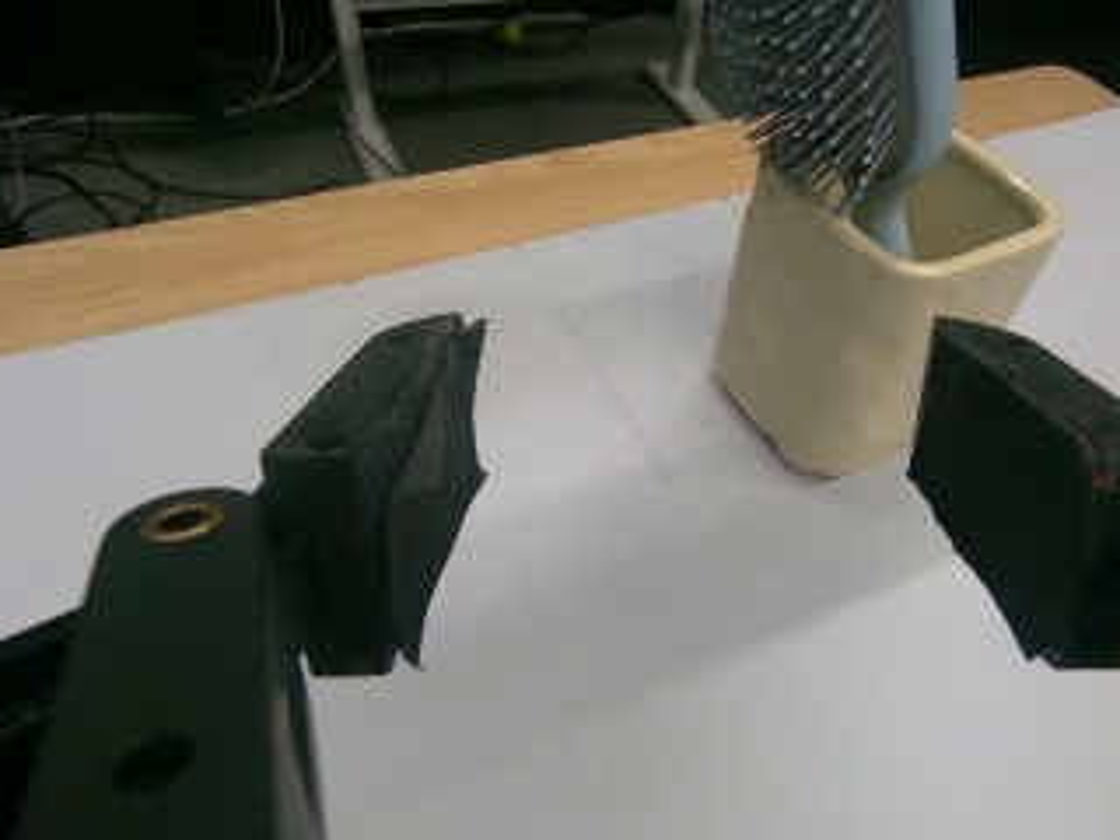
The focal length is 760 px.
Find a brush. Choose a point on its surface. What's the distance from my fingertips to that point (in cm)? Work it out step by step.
Where the fingertips would meet: pixel (692, 387), depth ≈ 10.8 cm
Brush: pixel (841, 68), depth ≈ 19.4 cm
Ahead = object depth - fingertip depth = 19.4 - 10.8 = 8.6 cm
Right of the fingertips ≈ 4.2 cm
Down from the fingertips ≈ -8.6 cm
Distance = √(ahead² + right² + down²) = √(8.6² + 4.2² + (-8.6)²) = 12.9 cm
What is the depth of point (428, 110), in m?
1.699
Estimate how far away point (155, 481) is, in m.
0.265
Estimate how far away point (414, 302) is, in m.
0.338
